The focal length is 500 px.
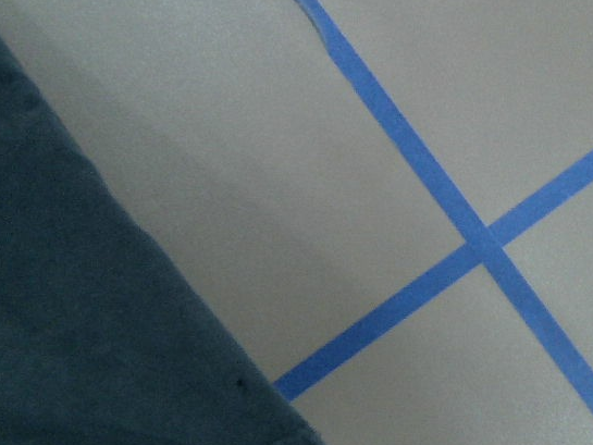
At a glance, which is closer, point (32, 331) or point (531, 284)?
point (32, 331)

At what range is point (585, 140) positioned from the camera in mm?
207

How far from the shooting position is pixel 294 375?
0.199 metres

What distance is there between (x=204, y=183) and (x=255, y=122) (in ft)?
0.108

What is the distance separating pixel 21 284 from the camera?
0.176 meters

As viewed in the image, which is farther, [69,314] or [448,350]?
[448,350]

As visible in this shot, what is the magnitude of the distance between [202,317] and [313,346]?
49 millimetres

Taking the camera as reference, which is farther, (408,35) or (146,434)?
(408,35)

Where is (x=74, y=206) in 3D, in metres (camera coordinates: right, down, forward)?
(-0.080, -0.006, 0.181)

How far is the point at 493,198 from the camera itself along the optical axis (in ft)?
0.672

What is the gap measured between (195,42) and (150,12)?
0.024 meters

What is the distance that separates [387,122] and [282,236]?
0.064 meters

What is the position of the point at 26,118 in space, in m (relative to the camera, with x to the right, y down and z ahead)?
(-0.101, -0.039, 0.187)

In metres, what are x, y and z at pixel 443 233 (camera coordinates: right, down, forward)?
(0.059, 0.004, 0.204)

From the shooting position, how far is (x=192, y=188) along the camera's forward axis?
206 mm

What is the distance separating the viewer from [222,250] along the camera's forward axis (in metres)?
0.204

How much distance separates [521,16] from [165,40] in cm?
15.0

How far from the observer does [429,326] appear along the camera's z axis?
20.1cm

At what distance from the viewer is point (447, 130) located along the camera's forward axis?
20.8 centimetres

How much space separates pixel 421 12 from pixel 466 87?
37 millimetres

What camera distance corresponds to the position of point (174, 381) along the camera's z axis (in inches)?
6.62
